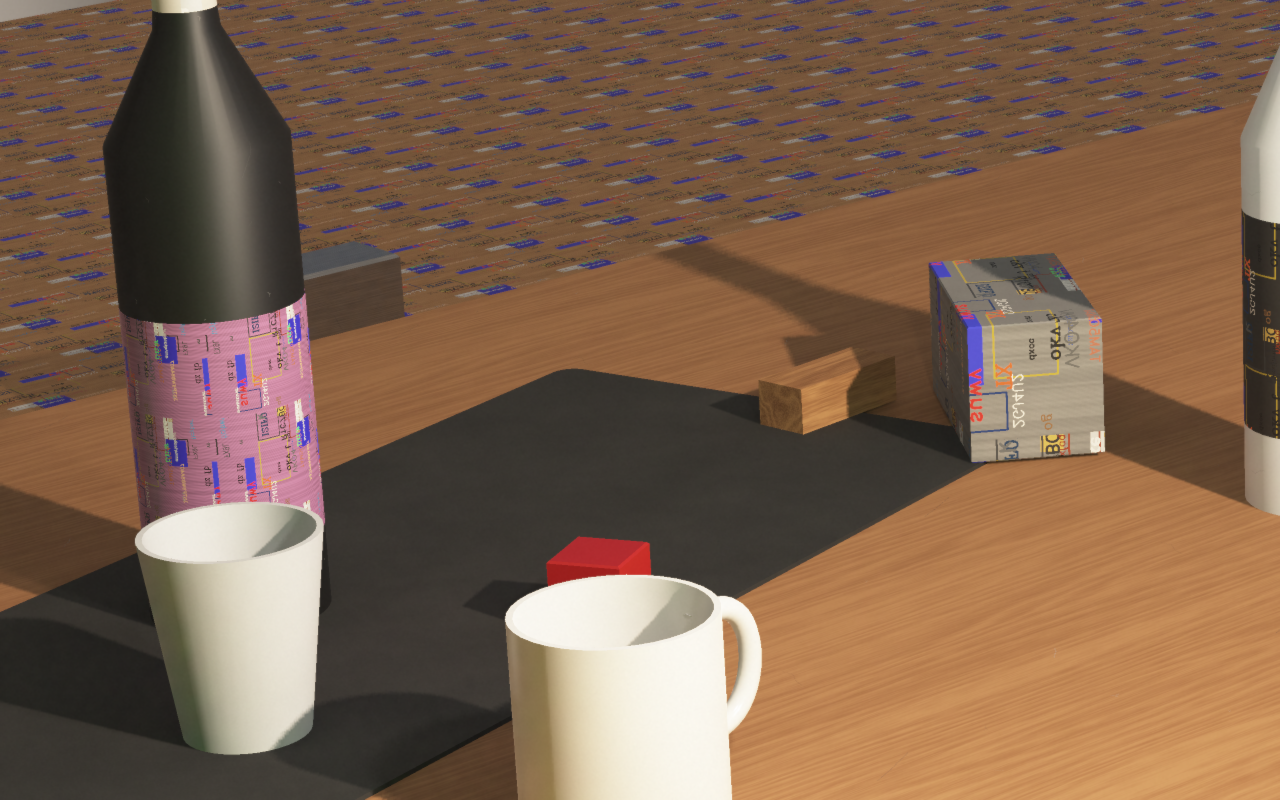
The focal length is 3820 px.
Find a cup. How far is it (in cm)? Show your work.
Location: (237, 620)
Opposite edges: (229, 503), (229, 753)
Span in pixels = 753 - 503 = 250 px
Actual span ≈ 11.5 cm
Distance from the camera = focal length · actual span / span in pixels = 3820 · 11.5 / 250 = 175.7 cm
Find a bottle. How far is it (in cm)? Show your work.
Location: (210, 279)
Opposite edges: (120, 317), (305, 301)
Span in pixels = √((305 - 120)² + (317 - 301)²) = 186 px
Actual span ≈ 8.7 cm
Distance from the camera = focal length · actual span / span in pixels = 3820 · 8.7 / 186 = 178.7 cm
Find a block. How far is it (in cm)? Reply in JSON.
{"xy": [827, 390], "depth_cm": 207.1}
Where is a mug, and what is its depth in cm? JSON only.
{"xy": [626, 694], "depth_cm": 152.4}
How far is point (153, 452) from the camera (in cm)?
179.6
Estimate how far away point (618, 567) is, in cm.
176.5
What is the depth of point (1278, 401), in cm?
188.1
